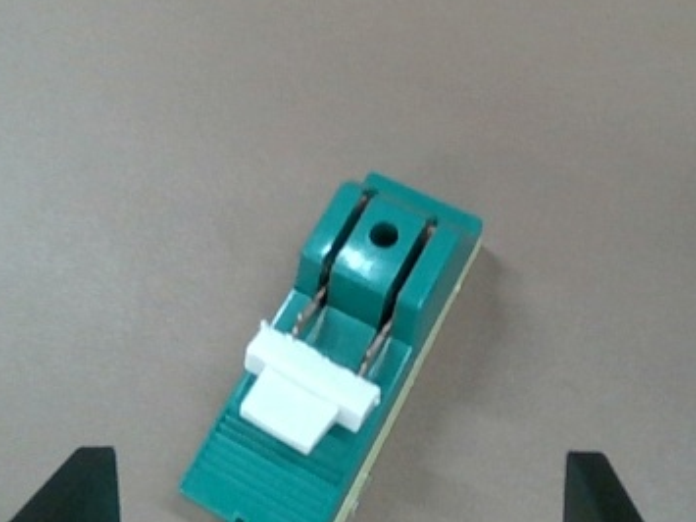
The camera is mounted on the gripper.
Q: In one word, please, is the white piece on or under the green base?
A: On
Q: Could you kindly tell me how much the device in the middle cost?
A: I'm sorry, but I can't tell its price from a photo.
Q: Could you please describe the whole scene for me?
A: A teal-green device that looks like an electrical knife switch, with a white handle and two metal blades, lies at an angle on a plain greyish-brown surface. The dark tips of a gripper show at the bottom left and bottom right of the photo.
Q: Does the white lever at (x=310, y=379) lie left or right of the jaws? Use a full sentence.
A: The side of the gripper that the white lever at (x=310, y=379) is on is the left.
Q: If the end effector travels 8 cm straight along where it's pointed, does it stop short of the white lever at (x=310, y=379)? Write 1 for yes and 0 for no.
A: 0
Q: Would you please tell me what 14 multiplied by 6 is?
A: 14 multiplied by 6 is 84.
